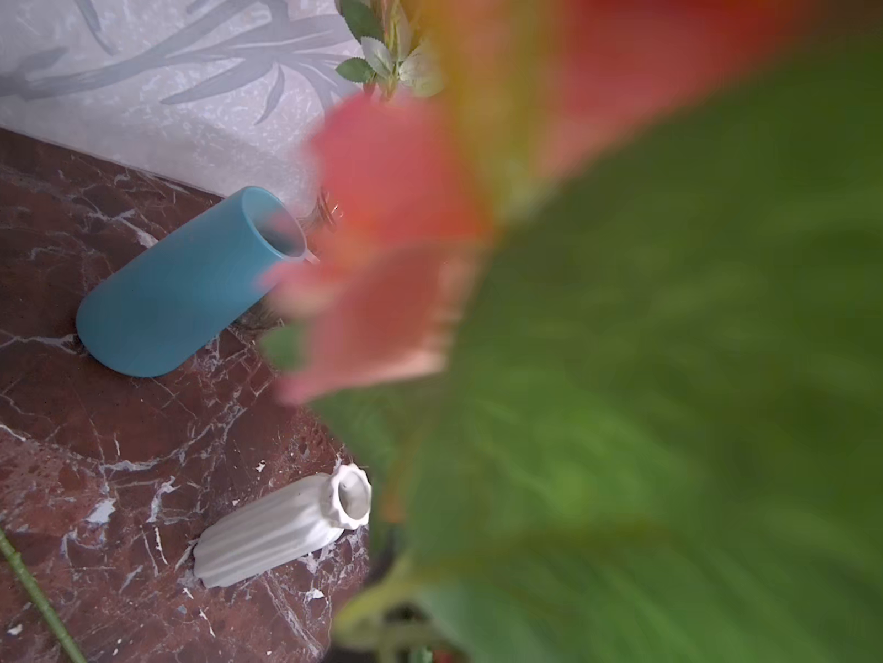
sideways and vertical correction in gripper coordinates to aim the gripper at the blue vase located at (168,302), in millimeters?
left 251 millimetres, down 39 millimetres
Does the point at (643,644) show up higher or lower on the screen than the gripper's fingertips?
lower
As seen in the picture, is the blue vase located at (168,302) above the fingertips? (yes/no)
yes
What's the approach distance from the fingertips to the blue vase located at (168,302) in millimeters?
about 238 millimetres
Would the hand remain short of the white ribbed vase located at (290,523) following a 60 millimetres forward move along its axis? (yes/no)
yes
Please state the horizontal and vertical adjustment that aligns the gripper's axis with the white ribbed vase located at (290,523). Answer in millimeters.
left 140 millimetres, down 191 millimetres
